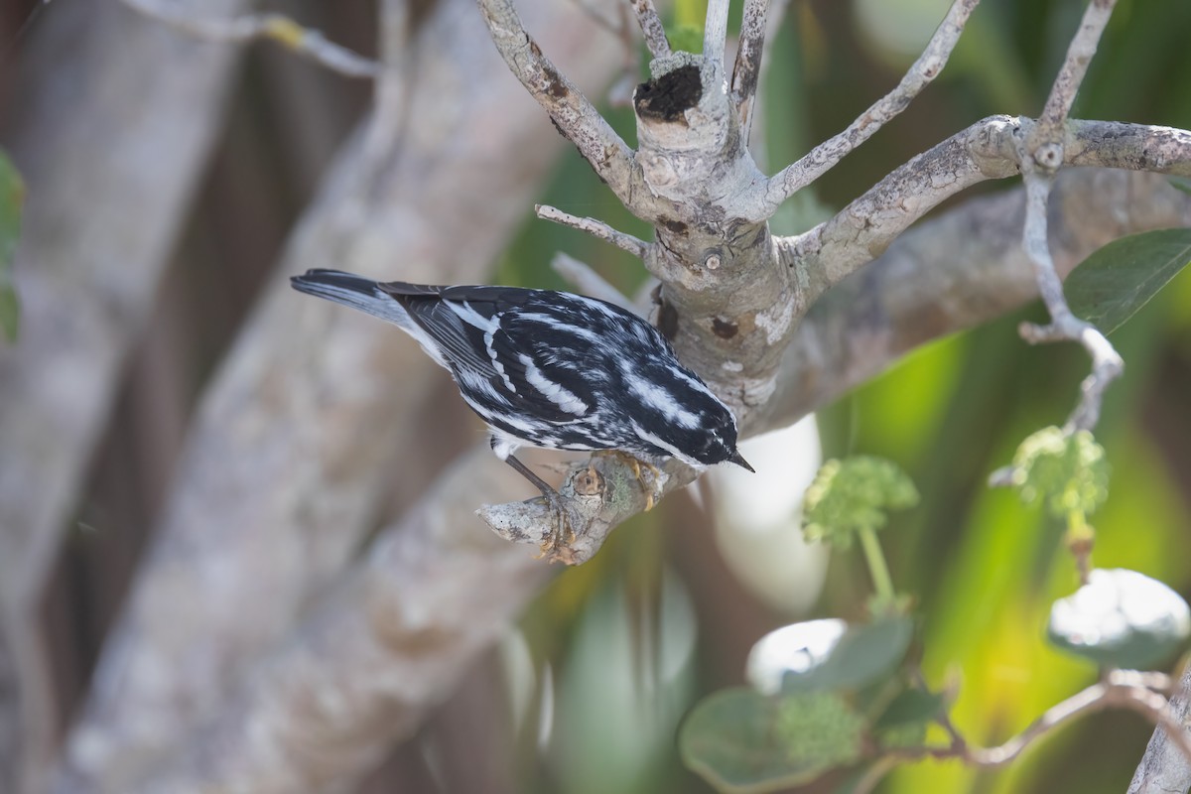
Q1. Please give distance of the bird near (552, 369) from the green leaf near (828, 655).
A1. roughly 0.094 meters

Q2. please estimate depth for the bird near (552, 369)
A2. roughly 0.410 meters

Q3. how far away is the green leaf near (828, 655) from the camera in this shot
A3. roughly 0.400 meters

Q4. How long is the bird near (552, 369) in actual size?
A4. roughly 0.119 meters

